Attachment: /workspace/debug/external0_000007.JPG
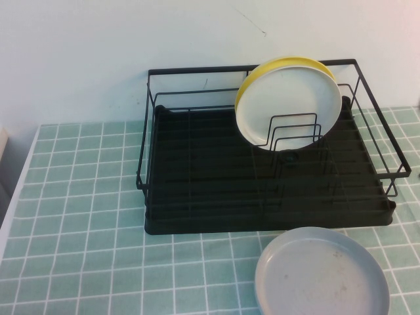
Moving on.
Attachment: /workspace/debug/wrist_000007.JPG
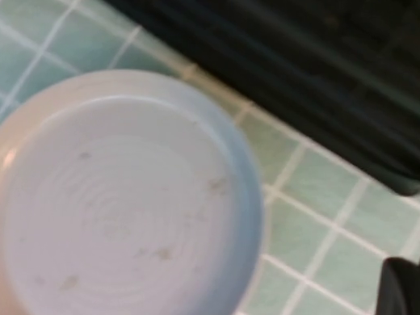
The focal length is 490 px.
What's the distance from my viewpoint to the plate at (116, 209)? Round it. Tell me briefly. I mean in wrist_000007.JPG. That's 33 centimetres.
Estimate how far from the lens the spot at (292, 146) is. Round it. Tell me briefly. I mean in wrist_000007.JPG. Roughly 36 centimetres from the viewpoint.
